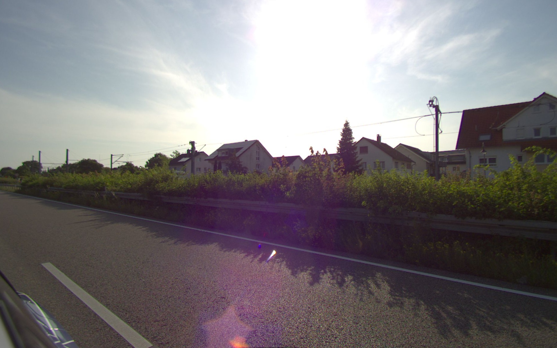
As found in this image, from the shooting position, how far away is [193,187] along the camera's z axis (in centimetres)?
1060

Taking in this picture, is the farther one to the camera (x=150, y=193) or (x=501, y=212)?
(x=150, y=193)

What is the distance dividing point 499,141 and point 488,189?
114 ft

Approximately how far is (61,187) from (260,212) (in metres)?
21.6

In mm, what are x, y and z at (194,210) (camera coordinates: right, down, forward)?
(-2958, 1364, 10701)

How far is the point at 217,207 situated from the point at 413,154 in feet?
212

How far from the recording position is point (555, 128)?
3269 centimetres

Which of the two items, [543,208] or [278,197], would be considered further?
[278,197]

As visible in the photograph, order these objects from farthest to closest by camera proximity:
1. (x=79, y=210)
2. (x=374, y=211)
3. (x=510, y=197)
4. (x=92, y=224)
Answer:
(x=79, y=210)
(x=92, y=224)
(x=374, y=211)
(x=510, y=197)

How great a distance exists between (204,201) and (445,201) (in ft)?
24.1

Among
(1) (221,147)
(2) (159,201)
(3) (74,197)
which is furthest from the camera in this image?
(1) (221,147)

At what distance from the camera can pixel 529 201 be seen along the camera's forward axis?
4561 mm

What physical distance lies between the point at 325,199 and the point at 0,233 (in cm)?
901

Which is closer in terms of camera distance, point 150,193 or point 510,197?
point 510,197

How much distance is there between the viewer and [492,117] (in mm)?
35467

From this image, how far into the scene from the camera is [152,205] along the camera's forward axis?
12.5 m

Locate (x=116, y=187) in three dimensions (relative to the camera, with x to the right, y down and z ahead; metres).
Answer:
(-9.34, 0.85, 17.15)

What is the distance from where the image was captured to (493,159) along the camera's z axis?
107ft

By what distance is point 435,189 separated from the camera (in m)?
5.64

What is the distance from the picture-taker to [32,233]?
812 centimetres

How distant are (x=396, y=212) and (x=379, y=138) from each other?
171 feet

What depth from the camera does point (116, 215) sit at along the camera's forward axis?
1199 centimetres

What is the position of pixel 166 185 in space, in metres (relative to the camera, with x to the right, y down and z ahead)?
(-4.52, 0.52, 12.15)
